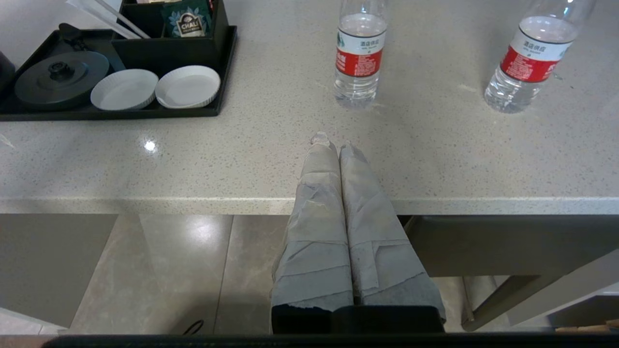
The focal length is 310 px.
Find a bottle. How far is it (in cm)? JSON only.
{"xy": [553, 22], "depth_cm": 35.8}
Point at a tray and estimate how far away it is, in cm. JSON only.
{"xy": [97, 37], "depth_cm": 58.9}
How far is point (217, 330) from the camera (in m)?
1.01
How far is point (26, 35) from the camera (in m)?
0.61
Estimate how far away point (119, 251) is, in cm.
120.1
